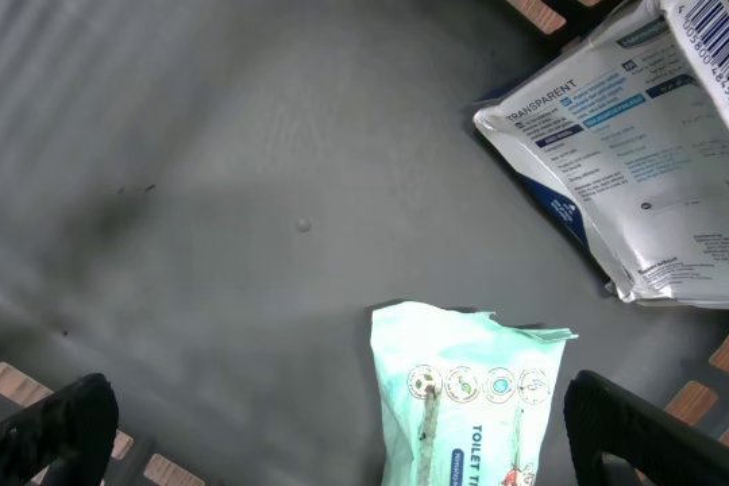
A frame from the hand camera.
Is 6.1 cm more than the distance from the fingertips to the teal packet? (Y/N)
N
